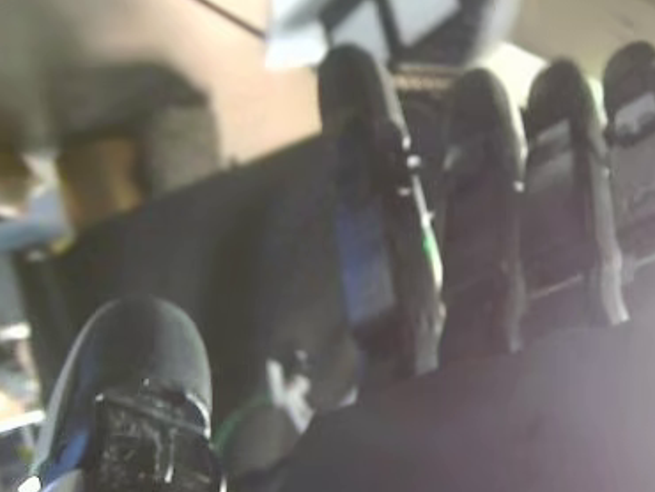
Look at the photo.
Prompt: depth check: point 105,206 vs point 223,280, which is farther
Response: point 105,206

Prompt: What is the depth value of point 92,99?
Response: 6.0 feet

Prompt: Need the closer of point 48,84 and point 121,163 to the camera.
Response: point 48,84

